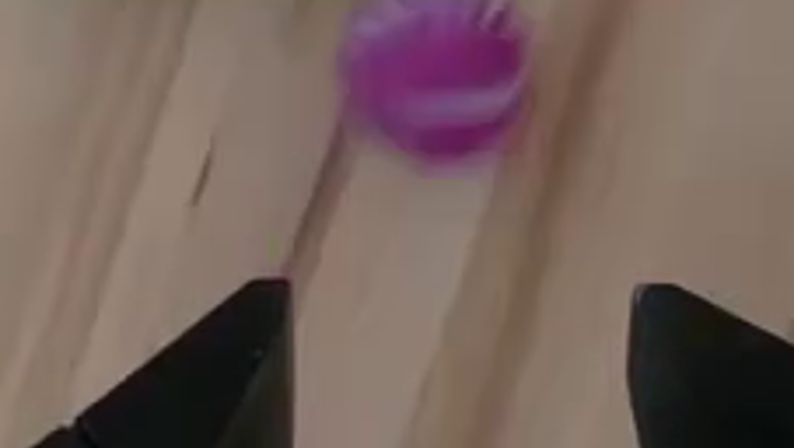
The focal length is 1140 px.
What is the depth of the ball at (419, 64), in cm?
31.4
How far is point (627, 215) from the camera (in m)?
0.327
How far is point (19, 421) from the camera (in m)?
0.385
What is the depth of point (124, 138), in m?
0.377
